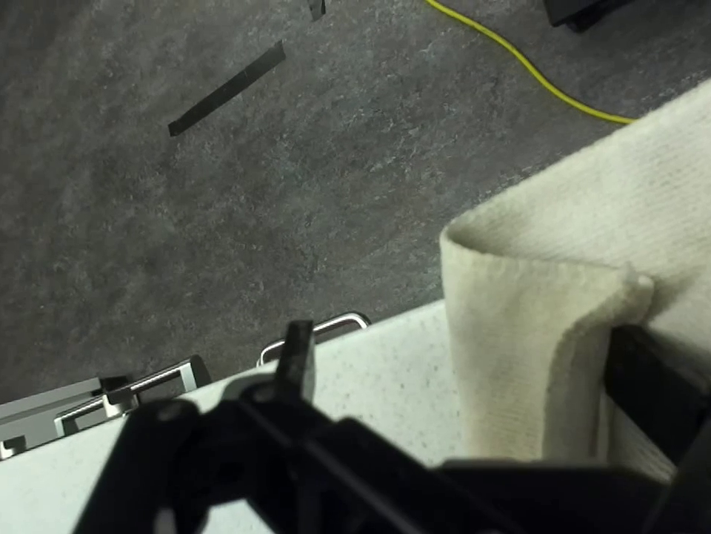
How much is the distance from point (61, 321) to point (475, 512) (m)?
About 2.3 meters
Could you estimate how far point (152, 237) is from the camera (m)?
About 1.7 meters
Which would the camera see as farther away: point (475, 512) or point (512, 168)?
Point (512, 168)
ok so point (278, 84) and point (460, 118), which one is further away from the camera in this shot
Point (278, 84)
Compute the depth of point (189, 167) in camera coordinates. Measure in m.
About 1.6 meters
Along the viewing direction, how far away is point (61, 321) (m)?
About 2.1 meters
